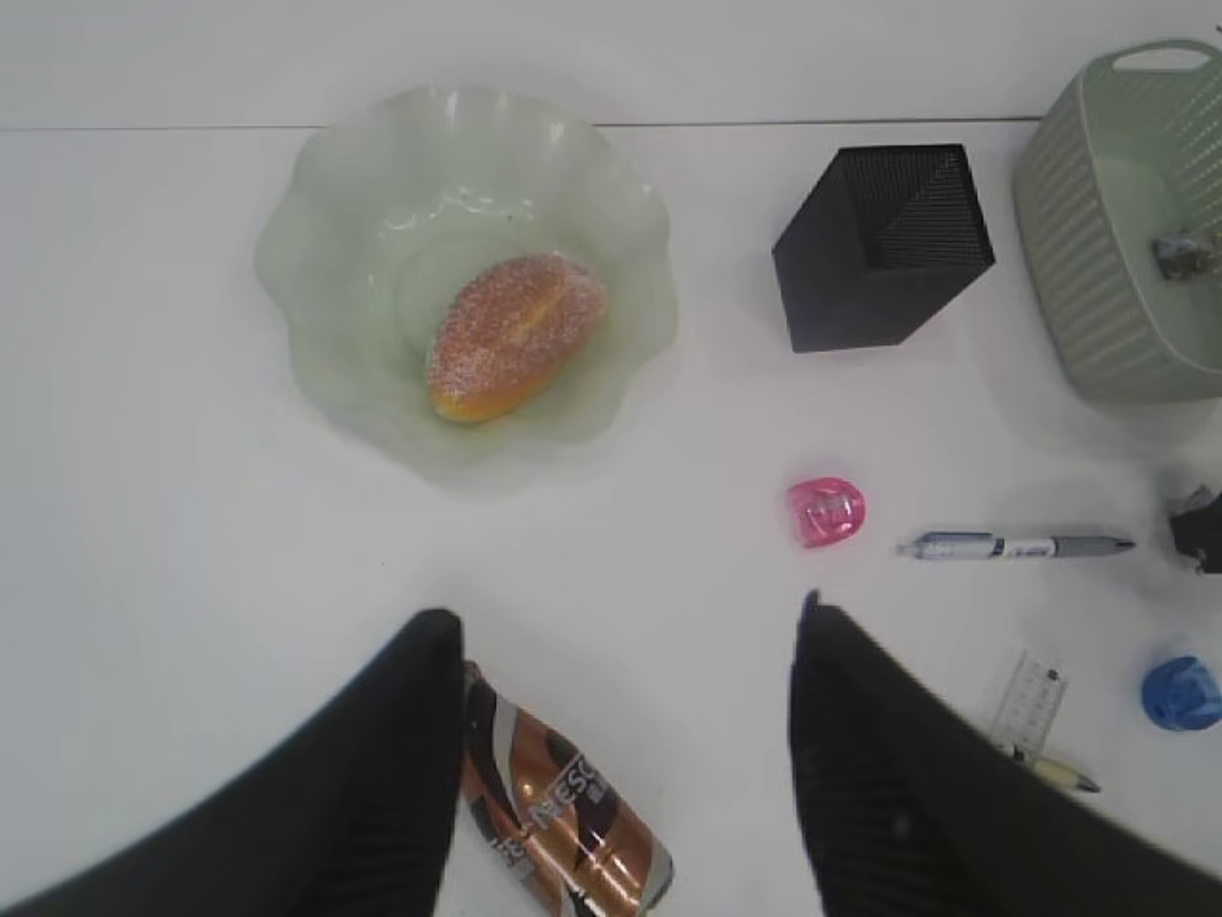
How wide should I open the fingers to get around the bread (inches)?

2.5 inches

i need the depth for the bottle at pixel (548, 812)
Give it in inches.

16.3 inches

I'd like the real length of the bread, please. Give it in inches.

4.3 inches

